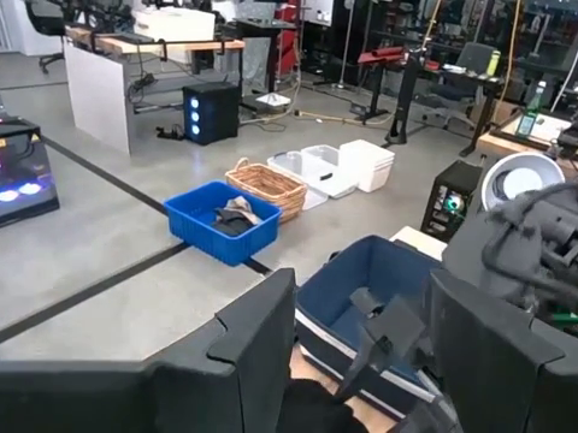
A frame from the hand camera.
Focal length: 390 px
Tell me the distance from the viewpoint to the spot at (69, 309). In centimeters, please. Roughly 188.3 cm
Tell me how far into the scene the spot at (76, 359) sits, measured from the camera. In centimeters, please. Roughly 165.7 cm
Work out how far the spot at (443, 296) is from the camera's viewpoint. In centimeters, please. Roughly 8.8 cm
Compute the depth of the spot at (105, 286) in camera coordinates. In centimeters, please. Roughly 202.7 cm
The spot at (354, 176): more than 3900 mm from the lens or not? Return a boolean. False
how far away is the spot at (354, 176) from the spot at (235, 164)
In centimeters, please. Roughly 101.0 cm
